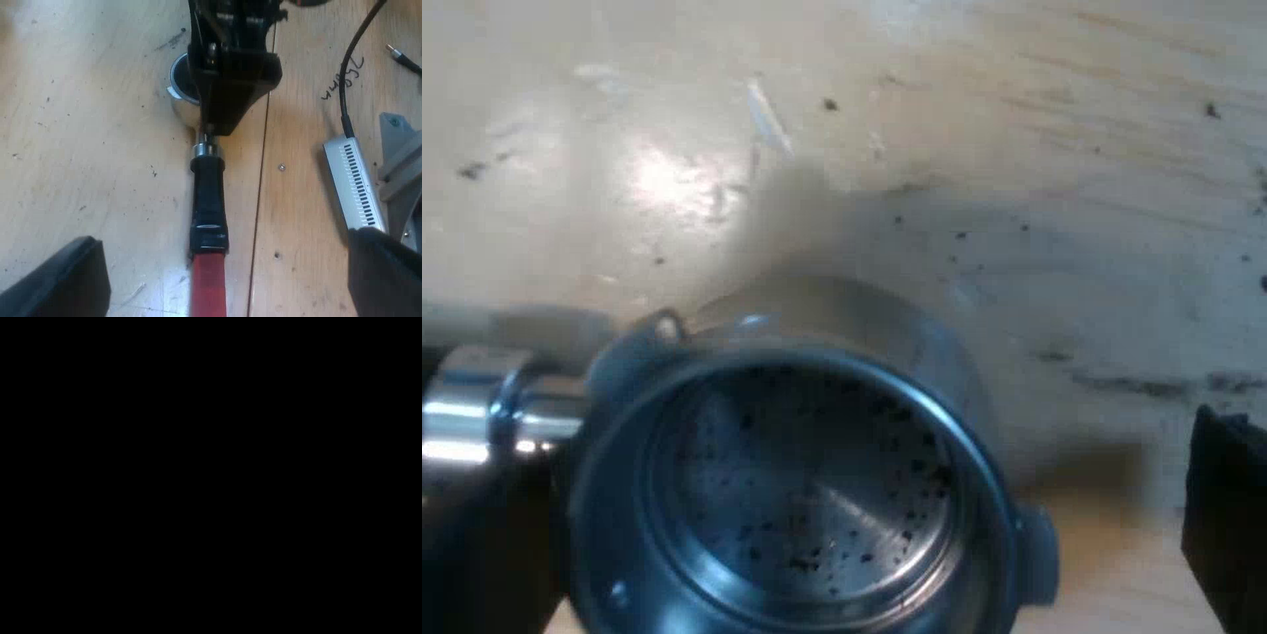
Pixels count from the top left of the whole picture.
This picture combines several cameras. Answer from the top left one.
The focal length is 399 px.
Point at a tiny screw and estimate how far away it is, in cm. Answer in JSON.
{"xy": [281, 166], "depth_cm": 32.1}
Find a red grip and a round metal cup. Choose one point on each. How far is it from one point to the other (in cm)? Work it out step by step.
Red grip: pixel (210, 290), depth ≈ 25.2 cm
Round metal cup: pixel (179, 89), depth ≈ 29.2 cm
Offset across the image ≈ 13.6 cm
Depth offset = 29.2 - 25.2 = 4.0 cm
Total distance = √(offset across the image² + depth offset²) = √(13.6² + 4.0²) = 14.2 cm
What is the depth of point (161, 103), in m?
0.33
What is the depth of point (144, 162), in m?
0.31
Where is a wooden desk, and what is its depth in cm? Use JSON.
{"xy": [79, 132], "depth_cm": 31.0}
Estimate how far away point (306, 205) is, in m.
0.31
